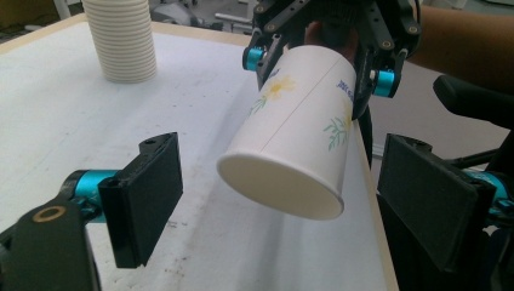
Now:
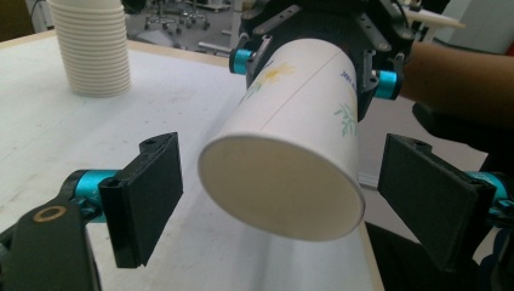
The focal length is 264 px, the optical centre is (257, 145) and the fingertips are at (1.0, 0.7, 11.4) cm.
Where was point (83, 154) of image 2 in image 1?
[123, 138]
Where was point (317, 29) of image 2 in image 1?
[328, 16]
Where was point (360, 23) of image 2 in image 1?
[369, 15]
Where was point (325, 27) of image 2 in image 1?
[336, 13]
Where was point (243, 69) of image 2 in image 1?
[254, 67]
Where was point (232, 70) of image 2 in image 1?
[245, 67]
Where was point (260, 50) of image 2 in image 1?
[269, 51]
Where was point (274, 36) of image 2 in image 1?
[283, 35]
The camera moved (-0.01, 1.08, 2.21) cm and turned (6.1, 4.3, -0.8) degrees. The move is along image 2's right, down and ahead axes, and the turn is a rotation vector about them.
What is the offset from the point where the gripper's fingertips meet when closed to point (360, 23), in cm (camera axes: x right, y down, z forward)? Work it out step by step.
Match in image 1: (369, 15)
Lens distortion: small
With the camera's turn undone = (369, 15) rotated by (-6.1, -4.3, 0.8) degrees = (343, 53)
Disparity in y = 53 - 23 = 30 px
Pixels from centre = 53 - 145 = -92 px
Depth = (focal length · move down - pixels from centre · move ahead) / disparity = (264 · 1.08 - (-92) · 2.21) / 30 = (285.12 - (-203.32)) / 30 = 488.44 / 30 = 16.3 cm
Right of the camera = (x - centre x) · depth / focal length = (360 - 257) · 16.3 / 264 = 6.4 cm
Down from the camera = (y - centre y) · depth / focal length = (23 - 145) · 16.3 / 264 = -7.5 cm
From the fingertips = (right, down, depth) - fingertips = (6.4, -7.5, 16.3) - (1.0, 0.7, 11.4) = (5.4, -8.2, 4.9) cm
Is that point where the fingertips would close? no
